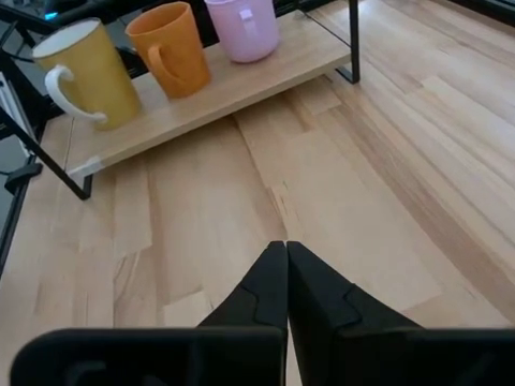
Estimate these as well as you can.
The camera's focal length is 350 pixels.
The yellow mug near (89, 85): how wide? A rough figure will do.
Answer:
0.10 metres
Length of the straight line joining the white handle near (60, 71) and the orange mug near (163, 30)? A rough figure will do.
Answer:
0.13 metres
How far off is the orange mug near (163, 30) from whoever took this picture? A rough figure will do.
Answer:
0.41 metres
